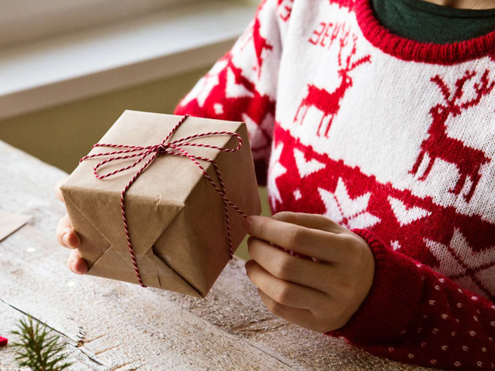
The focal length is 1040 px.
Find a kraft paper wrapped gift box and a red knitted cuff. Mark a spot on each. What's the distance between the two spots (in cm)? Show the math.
Kraft paper wrapped gift box: pixel (163, 203), depth ≈ 72.8 cm
Red knitted cuff: pixel (384, 297), depth ≈ 78.3 cm
Difference in the image plane ≈ 18.2 cm
Depth difference = 78.3 − 72.8 = 5.5 cm
Distance = √(difference in the image plane² + depth difference²) = √(18.2² + 5.5²) = 19.0 cm
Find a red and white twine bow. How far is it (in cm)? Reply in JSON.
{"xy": [169, 150], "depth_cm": 77.2}
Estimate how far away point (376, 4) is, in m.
0.94
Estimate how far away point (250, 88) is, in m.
1.07
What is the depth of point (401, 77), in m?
0.90
